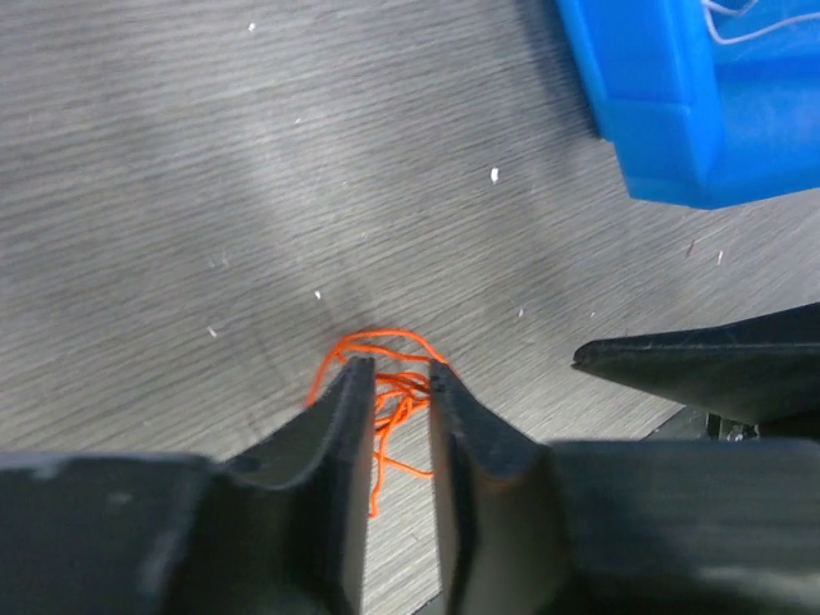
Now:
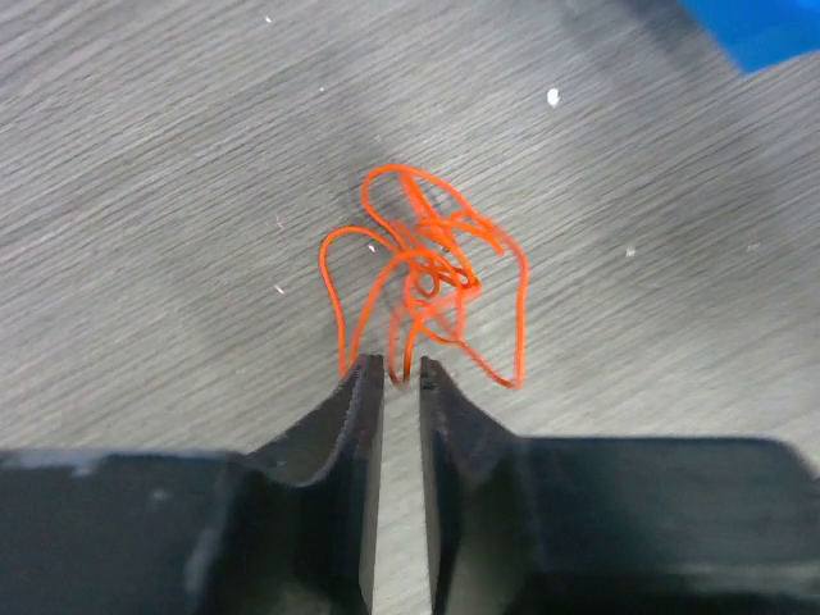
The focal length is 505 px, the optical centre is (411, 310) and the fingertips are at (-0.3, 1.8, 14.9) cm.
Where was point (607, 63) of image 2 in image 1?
[535, 155]
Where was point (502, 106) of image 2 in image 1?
[456, 175]
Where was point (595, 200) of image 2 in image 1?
[506, 268]
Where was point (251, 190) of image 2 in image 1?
[199, 218]
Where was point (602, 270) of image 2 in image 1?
[500, 327]
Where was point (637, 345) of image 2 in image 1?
[510, 388]
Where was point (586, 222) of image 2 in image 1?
[496, 285]
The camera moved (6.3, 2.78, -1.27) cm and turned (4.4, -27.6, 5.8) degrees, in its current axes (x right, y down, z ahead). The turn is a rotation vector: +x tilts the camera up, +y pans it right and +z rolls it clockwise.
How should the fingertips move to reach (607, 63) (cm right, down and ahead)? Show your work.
Same point in image 1: (535, 155)
Lens distortion: small
With the camera's turn undone = (535, 155) rotated by (-4.4, 27.6, -5.8) degrees = (826, 132)
Parallax in x = 826 − 607 = 219 px
Pixels from centre = 826 − 411 = 415 px
Depth = (focal length × move right − pixels from centre × move ahead) / parallax = (505 × 6.3 − 415 × (-1.27)) / 219 = (3181.5 − (-527.05)) / 219 = 3708.55 / 219 = 16.9 cm
Right of the camera ≈ 6.7 cm
Down from the camera ≈ -8.4 cm
Offset = (right, down, depth) − fingertips = (6.7, -8.4, 16.9) − (-0.3, 1.8, 14.9) = (7.0, -10.2, 2.0) cm
Between the fingers? no
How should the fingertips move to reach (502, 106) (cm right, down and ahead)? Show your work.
Same point in image 1: (456, 175)
Lens distortion: small
With the camera's turn undone = (456, 175) rotated by (-4.4, 27.6, -5.8) degrees = (715, 179)
Parallax in x = 715 − 502 = 213 px
Pixels from centre = 715 − 411 = 304 px
Depth = (focal length × move right − pixels from centre × move ahead) / parallax = (505 × 6.3 − 304 × (-1.27)) / 213 = (3181.5 − (-386.08)) / 213 = 3567.58 / 213 = 16.7 cm
Right of the camera = (x − centre x) × depth / focal length = (502 − 411) × 16.7 / 505 = 3.0 cm
Down from the camera = (y − centre y) × depth / focal length = (106 − 310) × 16.7 / 505 = -6.7 cm
Offset = (right, down, depth) − fingertips = (3.0, -6.7, 16.7) − (-0.3, 1.8, 14.9) = (3.3, -8.5, 1.8) cm
Between the fingers? no
